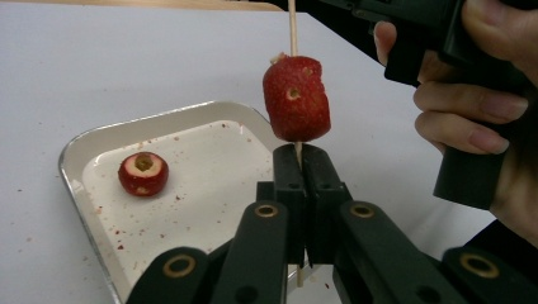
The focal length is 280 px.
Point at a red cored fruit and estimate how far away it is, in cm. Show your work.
Pixel: (142, 172)
Edges: (143, 152), (143, 195)
Apparent size = 195 - 152 = 43 px
Actual size ≈ 2.8 cm
Distance from the camera = focal length · actual size / apparent size = 280 · 2.8 / 43 = 18.2 cm
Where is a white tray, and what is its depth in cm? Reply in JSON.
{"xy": [213, 139], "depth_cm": 23.0}
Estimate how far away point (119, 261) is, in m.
0.146
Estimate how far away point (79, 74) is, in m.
0.246
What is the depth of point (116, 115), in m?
0.222
